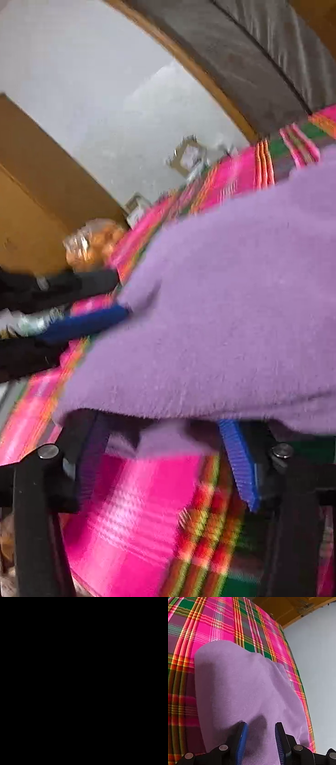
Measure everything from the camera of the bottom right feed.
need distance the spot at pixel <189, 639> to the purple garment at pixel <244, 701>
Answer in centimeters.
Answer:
14.3 cm
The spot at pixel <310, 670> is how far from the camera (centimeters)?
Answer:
98.5 cm
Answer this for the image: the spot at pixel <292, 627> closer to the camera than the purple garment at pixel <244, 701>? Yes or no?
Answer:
no
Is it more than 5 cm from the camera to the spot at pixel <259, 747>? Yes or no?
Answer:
yes
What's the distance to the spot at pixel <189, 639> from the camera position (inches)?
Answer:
6.7 in
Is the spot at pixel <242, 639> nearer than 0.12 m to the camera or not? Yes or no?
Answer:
no
